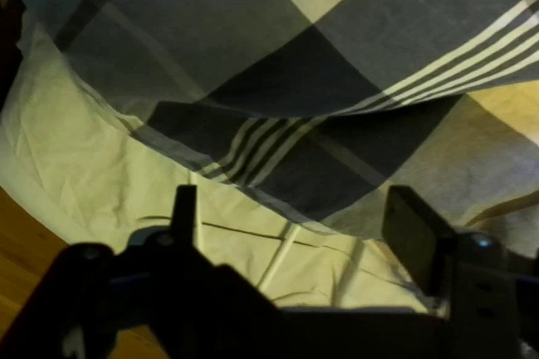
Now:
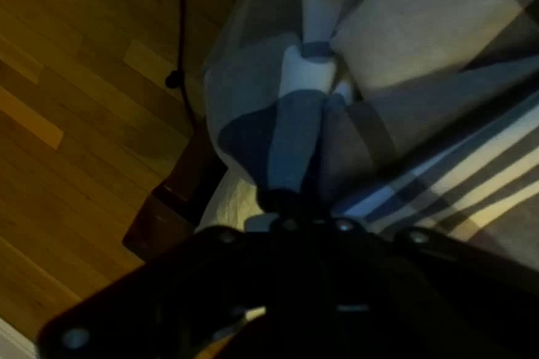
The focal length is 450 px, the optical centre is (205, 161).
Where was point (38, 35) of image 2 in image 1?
out of view
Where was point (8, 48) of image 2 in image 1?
out of view
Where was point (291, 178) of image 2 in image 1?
moved
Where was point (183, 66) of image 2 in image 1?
out of view
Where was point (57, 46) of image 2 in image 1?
out of view
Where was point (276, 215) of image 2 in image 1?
on the gripper
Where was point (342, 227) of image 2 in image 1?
on the gripper
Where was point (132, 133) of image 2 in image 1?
out of view
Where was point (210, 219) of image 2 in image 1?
out of view
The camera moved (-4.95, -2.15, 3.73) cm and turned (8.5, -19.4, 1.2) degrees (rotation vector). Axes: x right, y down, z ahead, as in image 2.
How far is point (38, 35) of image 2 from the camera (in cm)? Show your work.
Same point in image 1: out of view, so can't triangulate
Estimated depth ≈ 114.2 cm
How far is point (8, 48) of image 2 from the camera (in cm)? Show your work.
Same point in image 1: out of view, so can't triangulate
Estimated depth ≈ 118.3 cm
